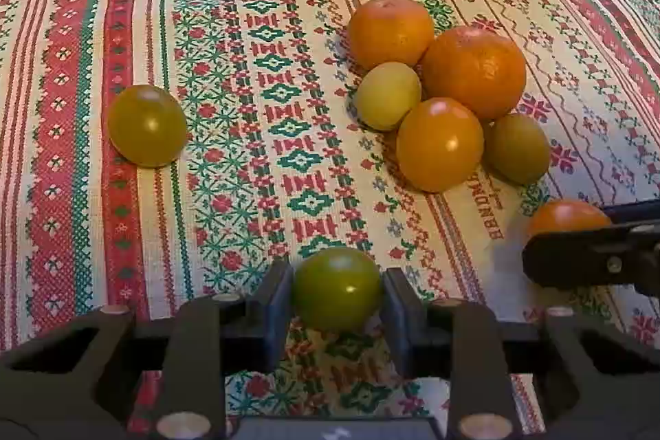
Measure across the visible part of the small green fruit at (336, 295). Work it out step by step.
Actual span ~ 2.4 cm
Endpoints: (330, 332), (345, 246)
Span in the image = sqrt((345 - 330)**2 + (332 - 246)**2) = 87 px
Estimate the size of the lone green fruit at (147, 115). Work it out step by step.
Actual span ~ 2.8 cm
Endpoints: (147, 84), (147, 168)
Span in the image = 168 - 84 = 84 px
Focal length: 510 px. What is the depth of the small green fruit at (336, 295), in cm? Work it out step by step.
Distance from the camera = focal length * actual span / span in the image = 510 * 2.4 / 87 = 14.1 cm
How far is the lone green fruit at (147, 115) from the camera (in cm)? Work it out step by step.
Distance from the camera = focal length * actual span / span in the image = 510 * 2.8 / 84 = 17.0 cm
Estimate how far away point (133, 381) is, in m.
0.083
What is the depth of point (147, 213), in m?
0.161
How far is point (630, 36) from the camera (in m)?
0.274
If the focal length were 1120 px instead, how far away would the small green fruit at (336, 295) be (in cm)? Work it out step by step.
Distance from the camera = focal length * actual span / span in the image = 1120 * 2.4 / 87 = 30.9 cm
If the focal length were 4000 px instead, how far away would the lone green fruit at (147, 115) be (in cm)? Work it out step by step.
Distance from the camera = focal length * actual span / span in the image = 4000 * 2.8 / 84 = 133.3 cm
